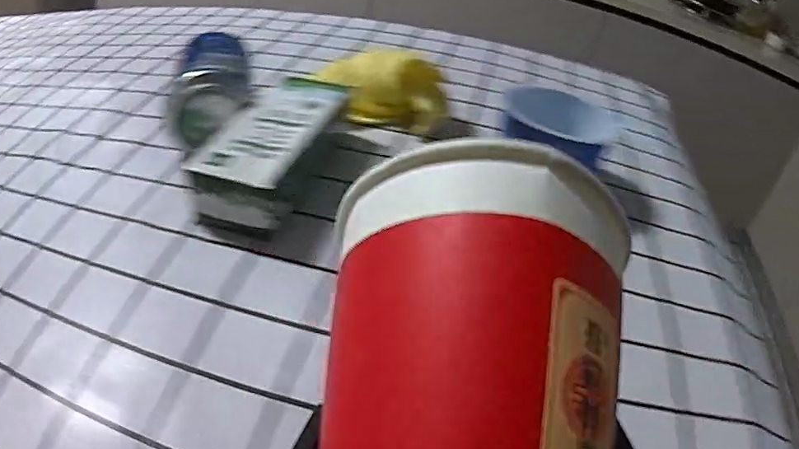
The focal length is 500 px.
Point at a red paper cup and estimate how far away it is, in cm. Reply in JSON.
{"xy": [477, 304], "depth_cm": 8.0}
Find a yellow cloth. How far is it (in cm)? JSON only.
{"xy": [394, 85], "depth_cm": 33.4}
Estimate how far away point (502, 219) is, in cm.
8.5
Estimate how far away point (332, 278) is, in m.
0.243
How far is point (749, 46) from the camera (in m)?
1.421
